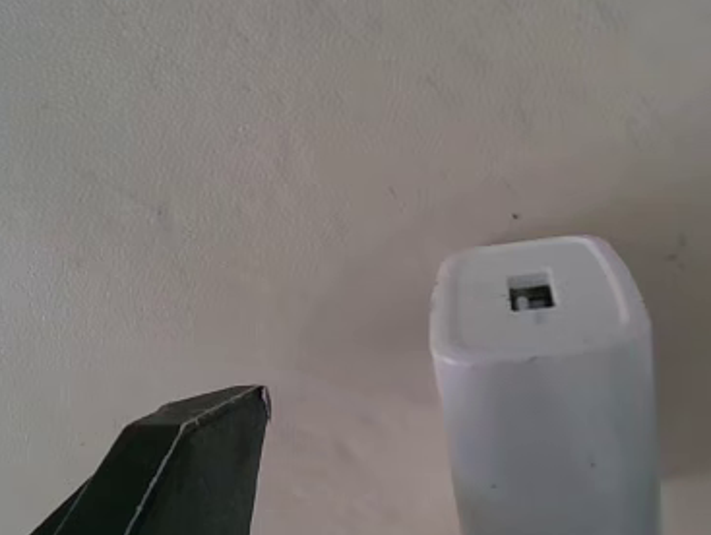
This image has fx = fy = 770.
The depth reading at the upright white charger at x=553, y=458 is 8 centimeters.
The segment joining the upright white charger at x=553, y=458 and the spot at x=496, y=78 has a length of 5 centimeters.
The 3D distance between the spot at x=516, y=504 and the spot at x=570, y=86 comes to 6 centimeters.
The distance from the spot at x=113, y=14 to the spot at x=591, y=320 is 7 centimeters.
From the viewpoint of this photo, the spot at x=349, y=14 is 10 centimeters away.
